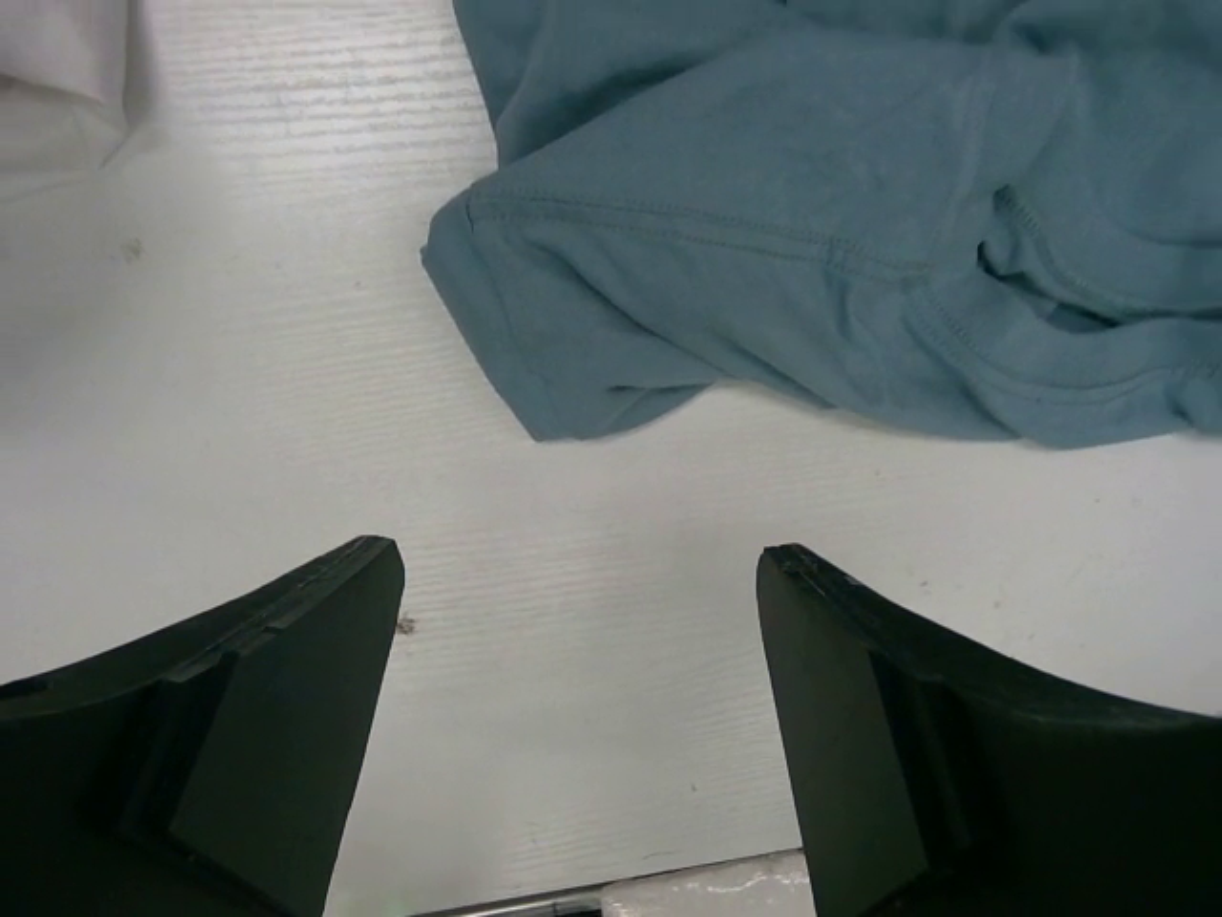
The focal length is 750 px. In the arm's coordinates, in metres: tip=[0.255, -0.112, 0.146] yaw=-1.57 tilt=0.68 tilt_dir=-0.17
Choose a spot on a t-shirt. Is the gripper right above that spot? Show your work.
T-shirt: pixel (802, 251)
Going straight down, the gripper lands at: (542, 447)
Offset right in the picture ≈ 0.080 m
Offset up in the picture ≈ 0.067 m
Picture right, in the arm's axes = (cos(yaw), sin(yaw)) = (cos(-1.57), sin(-1.57)) = (0.001, -1.000)
Picture up, in the arm's axes = (-sin(yaw), cos(yaw)) = (1.000, 0.001)
Move = offset right × picture right + offset up × picture up = 0.080 × (0.001, -1.000) + 0.067 × (1.000, 0.001) = (0.067, -0.080) m
New position = tip + move = (0.255, -0.112) + (0.067, -0.080) = (0.322, -0.192) m
Distance to move = √(0.067² + (-0.080)²) = 0.104 m
Lined up (within 0.02 m)? 0.104 ≥ 0.02, so no
